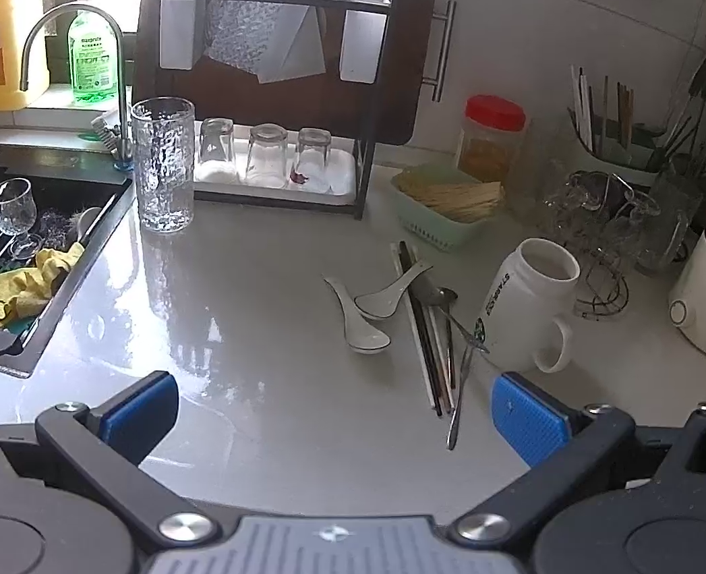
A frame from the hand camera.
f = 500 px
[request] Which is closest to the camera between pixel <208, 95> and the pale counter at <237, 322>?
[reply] Should be the pale counter at <237, 322>.
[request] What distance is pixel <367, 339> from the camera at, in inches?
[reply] Maybe 20.7 in.
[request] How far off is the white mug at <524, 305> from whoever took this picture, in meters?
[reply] Depth: 0.486 m.
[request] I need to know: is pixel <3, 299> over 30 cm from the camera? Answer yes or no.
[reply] Yes
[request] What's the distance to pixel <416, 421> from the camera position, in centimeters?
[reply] Somewhere near 47.3 cm.
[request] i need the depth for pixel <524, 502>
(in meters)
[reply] Its depth is about 0.067 m.
